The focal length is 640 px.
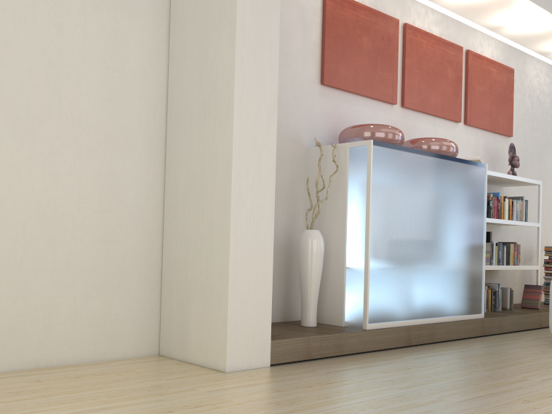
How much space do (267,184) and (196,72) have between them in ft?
2.84

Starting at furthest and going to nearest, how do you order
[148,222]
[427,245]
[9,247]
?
[427,245], [148,222], [9,247]

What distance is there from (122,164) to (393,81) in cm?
293

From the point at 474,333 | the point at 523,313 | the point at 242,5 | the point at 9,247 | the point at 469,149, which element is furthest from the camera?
the point at 469,149

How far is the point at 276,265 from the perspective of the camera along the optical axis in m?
5.02

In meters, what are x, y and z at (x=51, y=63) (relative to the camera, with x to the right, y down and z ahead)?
(-1.33, -0.85, 3.84)

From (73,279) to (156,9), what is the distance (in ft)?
6.12

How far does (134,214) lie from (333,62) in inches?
89.7

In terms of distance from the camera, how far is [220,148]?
3.92 m

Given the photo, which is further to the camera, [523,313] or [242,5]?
[523,313]

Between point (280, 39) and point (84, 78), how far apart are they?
173 cm

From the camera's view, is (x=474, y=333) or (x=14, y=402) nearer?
(x=14, y=402)

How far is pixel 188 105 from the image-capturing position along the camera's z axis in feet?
13.8

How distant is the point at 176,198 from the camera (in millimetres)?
4238

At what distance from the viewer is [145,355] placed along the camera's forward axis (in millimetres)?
4212

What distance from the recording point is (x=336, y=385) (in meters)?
3.49

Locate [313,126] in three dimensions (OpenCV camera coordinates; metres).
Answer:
(0.31, -0.66, 5.35)

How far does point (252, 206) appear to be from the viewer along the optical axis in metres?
3.93

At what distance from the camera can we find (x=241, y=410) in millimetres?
2892

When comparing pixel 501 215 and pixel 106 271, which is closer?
pixel 106 271

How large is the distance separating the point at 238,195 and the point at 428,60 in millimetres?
3389

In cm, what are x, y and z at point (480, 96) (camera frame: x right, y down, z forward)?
(222, -120, 709)

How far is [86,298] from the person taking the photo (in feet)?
12.9
